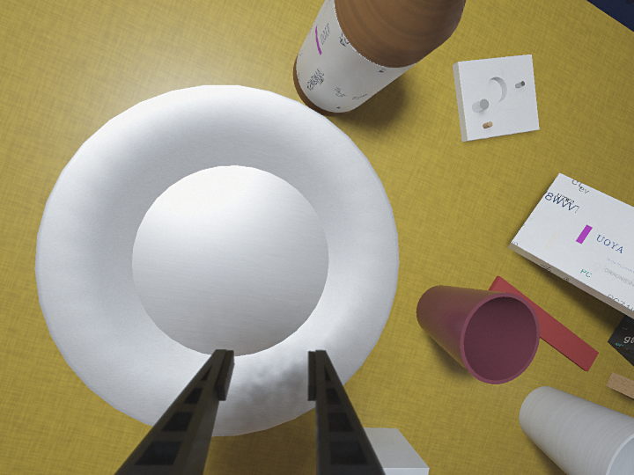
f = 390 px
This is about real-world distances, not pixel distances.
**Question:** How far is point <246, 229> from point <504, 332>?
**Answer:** 22.7 centimetres.

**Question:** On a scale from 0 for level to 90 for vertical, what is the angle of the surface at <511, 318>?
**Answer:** 83°.

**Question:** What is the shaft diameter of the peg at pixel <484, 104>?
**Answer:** 0.9 centimetres.

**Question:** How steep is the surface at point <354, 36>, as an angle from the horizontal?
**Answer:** 90°.

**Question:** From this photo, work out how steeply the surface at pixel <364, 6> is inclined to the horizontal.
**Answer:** 64°.

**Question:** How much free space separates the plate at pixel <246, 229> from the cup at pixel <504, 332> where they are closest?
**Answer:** 3.3 centimetres.

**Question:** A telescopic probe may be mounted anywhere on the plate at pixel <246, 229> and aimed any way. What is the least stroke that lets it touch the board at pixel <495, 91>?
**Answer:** 9.8 centimetres.

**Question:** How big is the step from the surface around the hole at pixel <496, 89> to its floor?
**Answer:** 0.7 centimetres.

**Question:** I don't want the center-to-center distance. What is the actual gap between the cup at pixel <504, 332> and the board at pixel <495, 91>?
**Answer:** 13.2 centimetres.

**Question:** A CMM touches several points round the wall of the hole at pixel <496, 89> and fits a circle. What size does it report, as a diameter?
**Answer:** 2.3 centimetres.

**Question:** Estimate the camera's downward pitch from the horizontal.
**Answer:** 75°.

